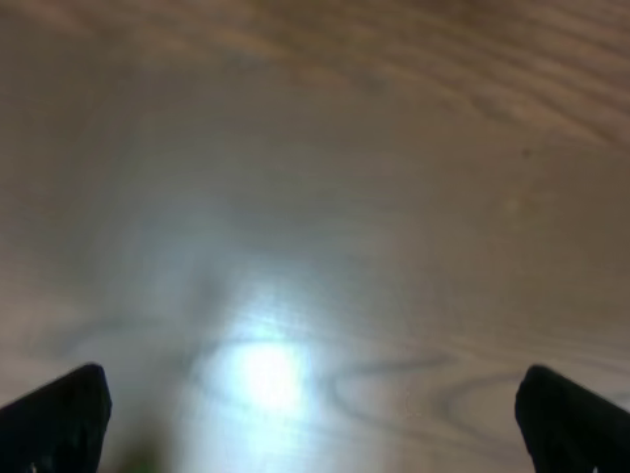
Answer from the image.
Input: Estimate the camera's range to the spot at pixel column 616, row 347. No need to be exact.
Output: 343 millimeters
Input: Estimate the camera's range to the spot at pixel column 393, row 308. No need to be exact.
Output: 320 millimeters
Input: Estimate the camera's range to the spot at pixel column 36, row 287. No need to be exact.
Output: 295 millimeters
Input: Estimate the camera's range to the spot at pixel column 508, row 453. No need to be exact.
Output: 364 millimeters
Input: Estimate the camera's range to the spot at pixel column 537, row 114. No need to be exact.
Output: 288 millimeters
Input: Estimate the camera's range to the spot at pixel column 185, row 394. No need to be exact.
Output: 326 millimeters
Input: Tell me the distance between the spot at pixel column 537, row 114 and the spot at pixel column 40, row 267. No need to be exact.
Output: 356 millimeters
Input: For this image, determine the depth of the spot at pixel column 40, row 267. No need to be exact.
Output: 291 millimeters
